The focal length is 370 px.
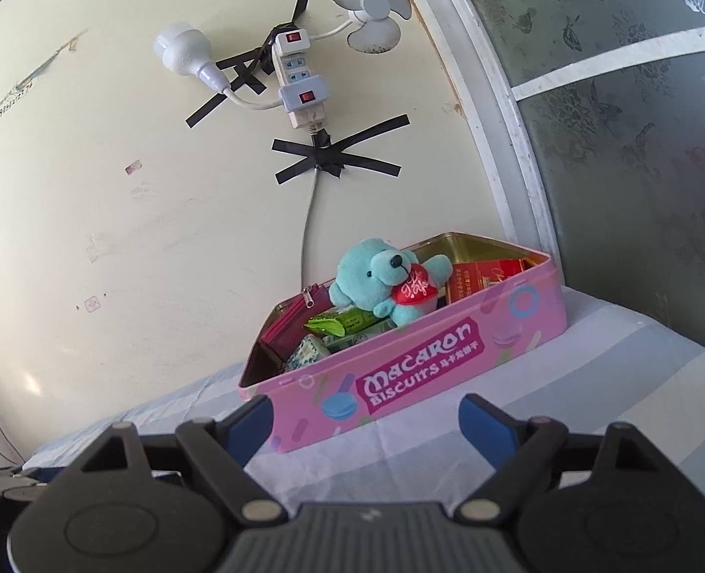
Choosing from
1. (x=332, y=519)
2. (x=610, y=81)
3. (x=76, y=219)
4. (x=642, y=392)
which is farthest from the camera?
(x=76, y=219)

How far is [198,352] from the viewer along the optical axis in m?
0.597

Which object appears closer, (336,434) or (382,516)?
(382,516)

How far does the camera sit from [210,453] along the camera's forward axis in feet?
0.240

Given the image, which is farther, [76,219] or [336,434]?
[76,219]

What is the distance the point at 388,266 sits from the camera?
0.329 meters

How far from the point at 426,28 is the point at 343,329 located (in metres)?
0.533

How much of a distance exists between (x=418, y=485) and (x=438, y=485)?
0.045 ft

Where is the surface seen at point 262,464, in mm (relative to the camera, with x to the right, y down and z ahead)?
(-81, 154, 291)

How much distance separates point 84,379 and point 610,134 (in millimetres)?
946

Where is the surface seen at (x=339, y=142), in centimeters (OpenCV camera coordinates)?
(-2.2, -22.6, 54.8)

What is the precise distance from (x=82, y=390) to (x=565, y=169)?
943mm

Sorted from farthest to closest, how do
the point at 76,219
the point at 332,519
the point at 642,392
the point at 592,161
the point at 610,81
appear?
1. the point at 76,219
2. the point at 592,161
3. the point at 610,81
4. the point at 642,392
5. the point at 332,519

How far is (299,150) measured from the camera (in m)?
0.544

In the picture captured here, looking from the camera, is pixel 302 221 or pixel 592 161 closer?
pixel 592 161

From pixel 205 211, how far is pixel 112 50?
378mm

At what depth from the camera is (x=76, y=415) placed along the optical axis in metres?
0.591

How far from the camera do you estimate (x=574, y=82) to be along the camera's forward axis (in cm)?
34.3

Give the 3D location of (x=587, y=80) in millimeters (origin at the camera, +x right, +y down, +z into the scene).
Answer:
(270, -252, 321)

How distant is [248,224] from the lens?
1.847 feet

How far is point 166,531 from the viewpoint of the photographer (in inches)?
1.75

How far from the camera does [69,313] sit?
0.549 meters

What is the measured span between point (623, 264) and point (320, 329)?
1.337 feet
